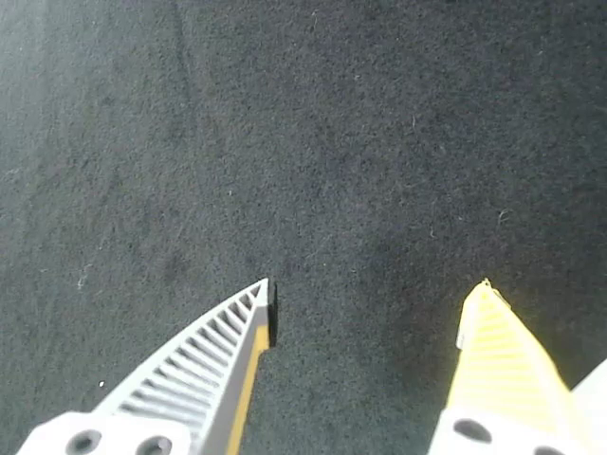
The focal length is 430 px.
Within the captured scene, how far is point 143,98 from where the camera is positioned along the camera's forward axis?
0.224 metres

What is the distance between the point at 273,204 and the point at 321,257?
0.031 metres

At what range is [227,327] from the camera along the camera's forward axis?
0.105 metres

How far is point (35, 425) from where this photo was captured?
204 mm

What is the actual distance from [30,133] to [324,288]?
8.13 inches

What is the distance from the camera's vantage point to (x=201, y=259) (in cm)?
18.6

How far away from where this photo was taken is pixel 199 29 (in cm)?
21.8

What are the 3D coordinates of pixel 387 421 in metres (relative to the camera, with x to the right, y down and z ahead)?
(0.031, 0.065, 0.142)

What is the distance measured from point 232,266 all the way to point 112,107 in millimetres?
120

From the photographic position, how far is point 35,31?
0.279 m

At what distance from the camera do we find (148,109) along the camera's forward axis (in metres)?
0.220

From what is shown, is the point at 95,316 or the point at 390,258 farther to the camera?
the point at 95,316

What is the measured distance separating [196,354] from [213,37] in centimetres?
16.9

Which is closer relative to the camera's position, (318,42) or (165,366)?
(165,366)

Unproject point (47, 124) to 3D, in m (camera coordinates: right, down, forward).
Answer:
(-0.142, -0.057, 0.251)

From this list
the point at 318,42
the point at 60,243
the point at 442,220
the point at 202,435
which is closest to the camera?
the point at 202,435

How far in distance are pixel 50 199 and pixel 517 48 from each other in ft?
0.758

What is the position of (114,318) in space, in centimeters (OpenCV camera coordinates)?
(-8.2, 4.4, 19.9)

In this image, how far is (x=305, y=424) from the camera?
0.499 ft

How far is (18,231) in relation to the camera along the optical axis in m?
0.240

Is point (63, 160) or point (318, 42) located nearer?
point (318, 42)

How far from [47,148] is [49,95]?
3.5cm

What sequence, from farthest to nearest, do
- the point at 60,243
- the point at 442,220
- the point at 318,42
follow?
the point at 60,243
the point at 318,42
the point at 442,220
